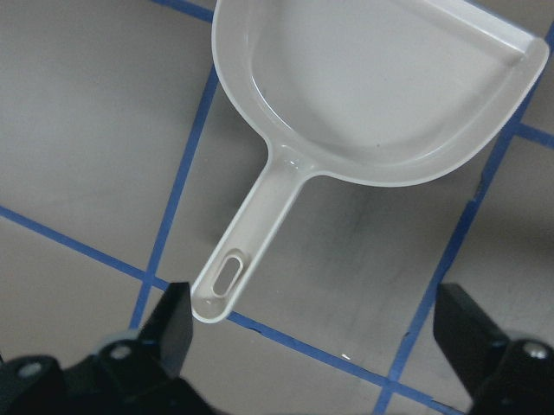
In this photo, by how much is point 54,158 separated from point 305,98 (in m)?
0.25

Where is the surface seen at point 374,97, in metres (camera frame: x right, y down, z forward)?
(0.074, -0.087, 0.318)

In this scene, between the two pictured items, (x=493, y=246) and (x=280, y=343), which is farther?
(x=280, y=343)

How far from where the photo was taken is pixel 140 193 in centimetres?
37.4

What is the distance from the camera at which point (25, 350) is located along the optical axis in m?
0.40

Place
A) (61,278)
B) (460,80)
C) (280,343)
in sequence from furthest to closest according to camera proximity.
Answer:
(61,278), (280,343), (460,80)

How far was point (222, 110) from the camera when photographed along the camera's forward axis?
358 millimetres

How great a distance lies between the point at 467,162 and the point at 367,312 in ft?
0.50

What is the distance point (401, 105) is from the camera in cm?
31.7

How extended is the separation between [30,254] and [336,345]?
1.007 feet

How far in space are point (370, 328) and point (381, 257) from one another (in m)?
0.06

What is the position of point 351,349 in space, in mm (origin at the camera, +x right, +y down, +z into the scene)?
(62, 125, 349)

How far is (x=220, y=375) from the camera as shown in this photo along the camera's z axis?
36.5cm

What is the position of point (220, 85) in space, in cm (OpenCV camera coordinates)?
(-5.4, -10.8, 35.6)

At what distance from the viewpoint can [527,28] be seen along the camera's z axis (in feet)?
1.05

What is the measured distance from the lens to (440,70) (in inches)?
12.22

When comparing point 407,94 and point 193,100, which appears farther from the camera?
point 193,100

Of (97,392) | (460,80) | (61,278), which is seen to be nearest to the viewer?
(97,392)

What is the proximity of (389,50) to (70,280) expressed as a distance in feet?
1.17

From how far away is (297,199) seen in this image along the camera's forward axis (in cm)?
35.2

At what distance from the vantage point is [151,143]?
0.37 metres

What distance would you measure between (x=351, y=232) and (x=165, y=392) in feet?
0.89

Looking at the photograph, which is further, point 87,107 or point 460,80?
point 87,107
